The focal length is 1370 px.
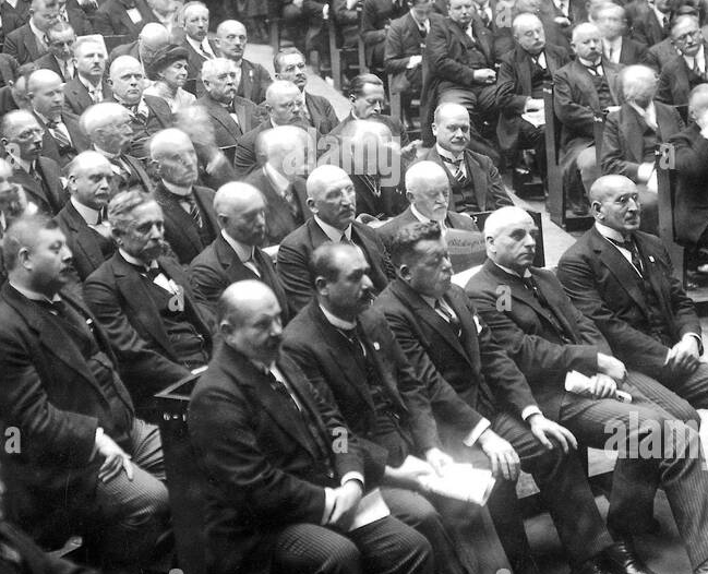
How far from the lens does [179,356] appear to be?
4096 mm

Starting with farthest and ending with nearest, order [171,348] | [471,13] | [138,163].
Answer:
[471,13], [138,163], [171,348]

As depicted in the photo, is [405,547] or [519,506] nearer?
[405,547]

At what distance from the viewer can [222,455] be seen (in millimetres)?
3333

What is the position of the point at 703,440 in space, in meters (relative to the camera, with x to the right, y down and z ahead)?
(1.24, 0.54, 4.91)

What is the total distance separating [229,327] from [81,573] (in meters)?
0.67

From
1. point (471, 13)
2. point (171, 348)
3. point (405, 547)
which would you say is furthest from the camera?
point (471, 13)

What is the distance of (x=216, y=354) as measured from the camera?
3.41 meters

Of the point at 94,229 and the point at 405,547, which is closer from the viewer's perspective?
the point at 405,547

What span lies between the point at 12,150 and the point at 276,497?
2469mm

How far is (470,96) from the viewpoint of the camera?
7245 mm

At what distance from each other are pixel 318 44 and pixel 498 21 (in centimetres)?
150

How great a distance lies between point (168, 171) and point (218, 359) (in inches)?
61.1

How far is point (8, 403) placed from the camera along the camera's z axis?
141 inches

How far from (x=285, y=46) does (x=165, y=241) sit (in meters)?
4.40

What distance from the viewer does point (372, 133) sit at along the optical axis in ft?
17.9

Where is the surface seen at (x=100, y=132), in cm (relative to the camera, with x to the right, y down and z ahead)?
(-95, -58, 510)

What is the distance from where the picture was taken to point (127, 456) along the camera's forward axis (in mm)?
3791

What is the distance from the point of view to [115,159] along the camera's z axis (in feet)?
16.6

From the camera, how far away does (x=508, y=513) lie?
3.93 metres

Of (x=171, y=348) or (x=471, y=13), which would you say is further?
(x=471, y=13)

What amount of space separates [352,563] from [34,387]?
97cm

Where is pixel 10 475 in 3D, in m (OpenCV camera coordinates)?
(-0.89, 0.49, 3.56)
